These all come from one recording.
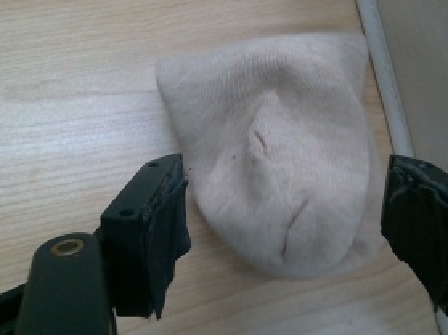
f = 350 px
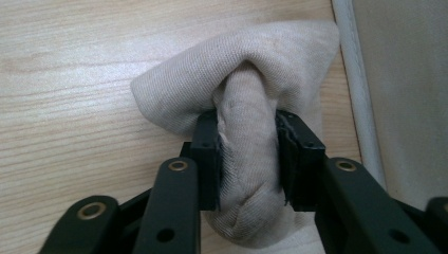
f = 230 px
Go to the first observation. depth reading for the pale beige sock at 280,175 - 12.2 cm
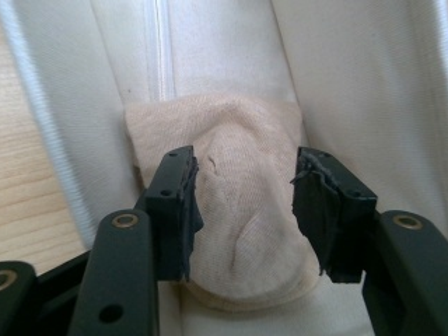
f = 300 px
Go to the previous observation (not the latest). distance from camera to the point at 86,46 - 10.4 cm
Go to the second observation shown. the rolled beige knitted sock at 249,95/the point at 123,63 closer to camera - the rolled beige knitted sock at 249,95
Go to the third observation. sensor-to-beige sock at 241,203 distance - 12.5 cm
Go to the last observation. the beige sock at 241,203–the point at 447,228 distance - 7.0 cm
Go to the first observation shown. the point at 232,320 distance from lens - 14.4 cm
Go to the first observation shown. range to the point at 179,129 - 13.2 cm
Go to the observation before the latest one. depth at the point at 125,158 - 10.8 cm
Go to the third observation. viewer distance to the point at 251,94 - 16.6 cm
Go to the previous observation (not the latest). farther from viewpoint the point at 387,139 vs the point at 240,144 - the point at 387,139
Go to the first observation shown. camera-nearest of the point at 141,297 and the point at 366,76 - the point at 141,297
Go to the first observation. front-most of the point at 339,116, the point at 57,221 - the point at 339,116
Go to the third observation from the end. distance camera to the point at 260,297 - 14.7 cm
